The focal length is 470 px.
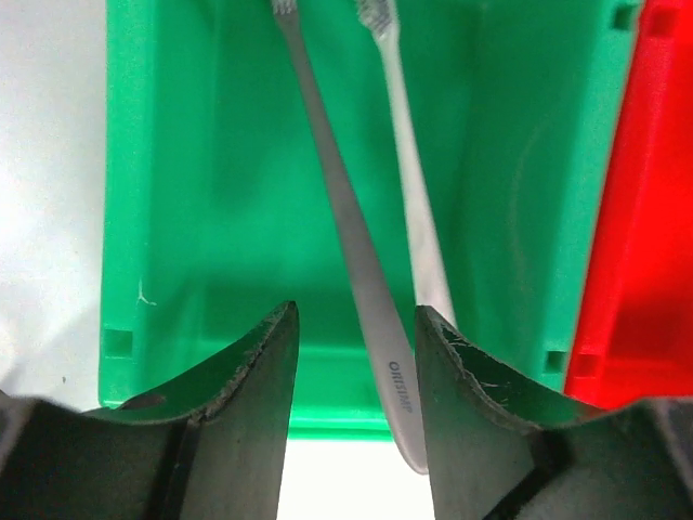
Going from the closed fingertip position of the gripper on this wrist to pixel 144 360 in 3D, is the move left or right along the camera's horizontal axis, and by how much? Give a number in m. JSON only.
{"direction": "left", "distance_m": 0.052}

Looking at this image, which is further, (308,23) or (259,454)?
(308,23)

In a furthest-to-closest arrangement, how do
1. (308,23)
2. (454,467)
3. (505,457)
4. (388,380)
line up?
(308,23)
(388,380)
(454,467)
(505,457)

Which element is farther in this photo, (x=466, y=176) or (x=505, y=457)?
(x=466, y=176)

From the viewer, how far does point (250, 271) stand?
18.9 cm

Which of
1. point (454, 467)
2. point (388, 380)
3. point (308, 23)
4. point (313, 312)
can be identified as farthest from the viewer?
point (313, 312)

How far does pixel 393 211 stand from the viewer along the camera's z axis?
0.191 m

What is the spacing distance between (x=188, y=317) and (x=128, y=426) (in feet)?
0.419

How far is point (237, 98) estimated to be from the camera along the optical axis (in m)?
0.175

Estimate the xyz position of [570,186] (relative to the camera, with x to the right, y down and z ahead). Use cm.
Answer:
(5.8, -1.9, 11.9)

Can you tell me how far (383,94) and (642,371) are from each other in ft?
0.545

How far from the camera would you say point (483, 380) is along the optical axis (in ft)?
0.280

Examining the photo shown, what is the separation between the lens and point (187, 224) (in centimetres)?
14.9

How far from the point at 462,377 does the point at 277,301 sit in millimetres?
117

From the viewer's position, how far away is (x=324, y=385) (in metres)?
0.171

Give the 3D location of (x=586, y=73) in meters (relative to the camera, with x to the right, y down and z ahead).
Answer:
(0.060, -0.047, 0.115)

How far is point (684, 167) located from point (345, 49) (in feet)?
0.526

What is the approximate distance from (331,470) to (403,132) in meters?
0.152

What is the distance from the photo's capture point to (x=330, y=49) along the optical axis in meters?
0.176

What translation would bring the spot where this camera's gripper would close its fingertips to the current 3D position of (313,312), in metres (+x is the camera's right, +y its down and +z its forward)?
(-0.016, 0.003, 0.046)

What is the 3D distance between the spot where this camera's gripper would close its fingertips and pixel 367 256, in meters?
0.021

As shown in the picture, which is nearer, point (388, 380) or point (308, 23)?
point (388, 380)

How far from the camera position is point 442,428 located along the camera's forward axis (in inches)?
4.02

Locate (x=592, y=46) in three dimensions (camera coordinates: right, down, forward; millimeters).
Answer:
(61, -53, 113)

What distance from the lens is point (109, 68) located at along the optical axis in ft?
0.325

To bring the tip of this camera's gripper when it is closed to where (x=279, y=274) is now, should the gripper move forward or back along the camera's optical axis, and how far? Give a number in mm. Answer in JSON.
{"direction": "forward", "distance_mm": 41}

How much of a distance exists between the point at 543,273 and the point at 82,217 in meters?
0.162
